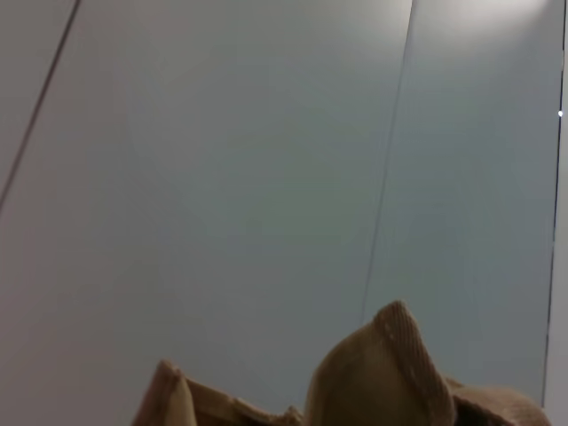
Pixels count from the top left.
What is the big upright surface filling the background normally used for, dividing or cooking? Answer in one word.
Dividing
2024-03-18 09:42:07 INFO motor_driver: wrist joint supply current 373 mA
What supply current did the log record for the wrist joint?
The log recorded a supply current of 373 mA.
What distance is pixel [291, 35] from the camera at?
57.0 cm
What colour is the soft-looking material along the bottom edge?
It is a tan brown colour.
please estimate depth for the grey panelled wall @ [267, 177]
53.9 cm
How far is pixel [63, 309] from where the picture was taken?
41.1 cm
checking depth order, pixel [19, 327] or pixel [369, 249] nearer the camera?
pixel [19, 327]
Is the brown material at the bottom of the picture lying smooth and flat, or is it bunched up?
It is bunched up into raised folds.
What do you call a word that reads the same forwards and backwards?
A word that reads the same both ways is called a palindrome.
